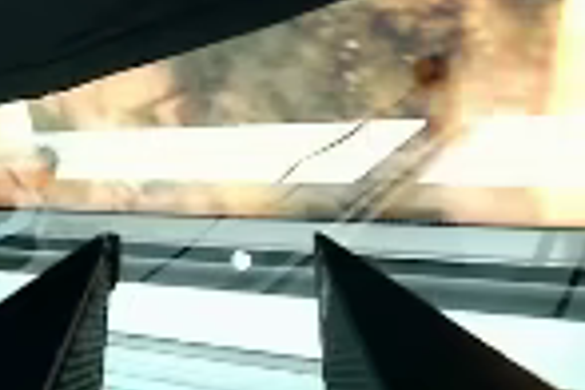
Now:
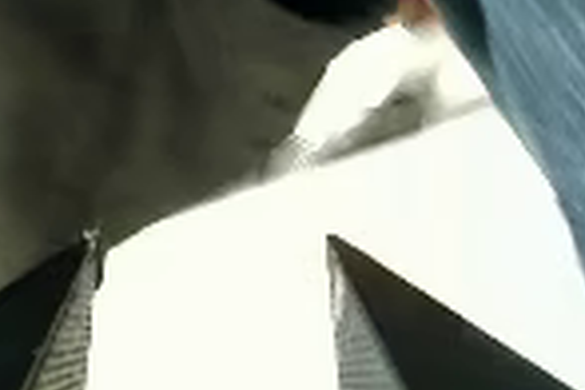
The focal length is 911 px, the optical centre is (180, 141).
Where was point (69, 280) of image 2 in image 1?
on the gripper
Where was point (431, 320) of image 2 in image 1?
on the gripper
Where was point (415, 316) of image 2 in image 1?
on the gripper
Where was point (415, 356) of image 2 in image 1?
on the gripper
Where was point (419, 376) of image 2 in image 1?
on the gripper
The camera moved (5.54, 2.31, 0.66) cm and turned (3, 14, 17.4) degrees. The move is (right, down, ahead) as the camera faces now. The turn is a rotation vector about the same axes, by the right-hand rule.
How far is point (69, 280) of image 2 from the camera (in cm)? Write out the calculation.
Same point in image 1: it moves with the camera, so can't triangulate
Estimated depth ≈ 14.2 cm
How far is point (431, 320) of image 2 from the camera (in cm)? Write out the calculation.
Same point in image 1: it moves with the camera, so can't triangulate
Estimated depth ≈ 12.9 cm
